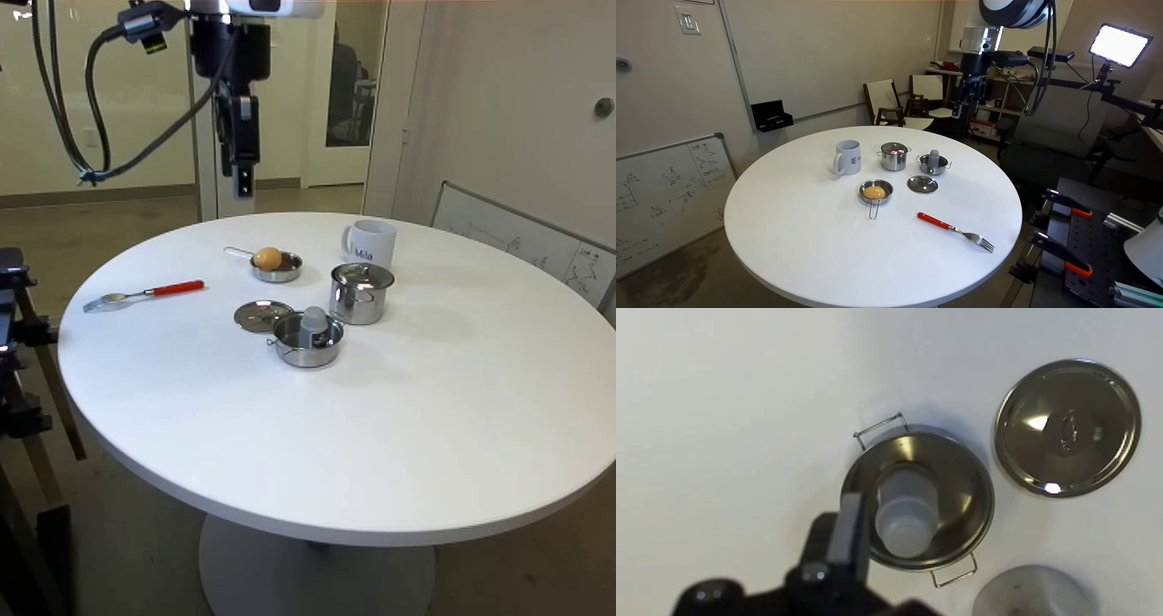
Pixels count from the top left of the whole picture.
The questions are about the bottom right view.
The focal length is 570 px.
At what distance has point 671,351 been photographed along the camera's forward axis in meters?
0.379

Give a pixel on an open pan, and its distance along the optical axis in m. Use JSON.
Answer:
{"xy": [959, 489], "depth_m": 0.386}

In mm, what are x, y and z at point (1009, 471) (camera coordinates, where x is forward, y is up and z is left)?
(395, -7, -83)

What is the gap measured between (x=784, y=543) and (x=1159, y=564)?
0.279 meters

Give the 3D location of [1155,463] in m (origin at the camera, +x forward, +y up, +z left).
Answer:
(0.393, -0.001, -0.186)

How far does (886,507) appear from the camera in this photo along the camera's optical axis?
0.340 m

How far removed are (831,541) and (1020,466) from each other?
28.3 centimetres

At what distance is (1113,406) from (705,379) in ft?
0.888

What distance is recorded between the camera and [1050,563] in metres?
0.426

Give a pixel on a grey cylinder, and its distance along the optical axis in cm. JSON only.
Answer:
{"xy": [908, 519], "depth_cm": 33.1}

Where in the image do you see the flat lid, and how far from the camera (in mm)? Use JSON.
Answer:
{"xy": [1069, 424], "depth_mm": 382}

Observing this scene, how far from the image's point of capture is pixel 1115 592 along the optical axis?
1.421 feet

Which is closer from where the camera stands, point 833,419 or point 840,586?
point 840,586

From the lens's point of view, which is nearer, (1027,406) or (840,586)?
(840,586)

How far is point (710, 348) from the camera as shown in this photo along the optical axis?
0.376 m

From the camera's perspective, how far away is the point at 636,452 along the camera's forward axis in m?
0.404

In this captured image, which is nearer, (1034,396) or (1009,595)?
(1034,396)

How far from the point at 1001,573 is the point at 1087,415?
0.442 feet

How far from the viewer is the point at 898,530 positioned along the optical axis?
0.330m

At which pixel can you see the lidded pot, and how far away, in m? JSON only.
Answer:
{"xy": [1035, 601], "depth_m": 0.388}

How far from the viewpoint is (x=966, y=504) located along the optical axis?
389 mm
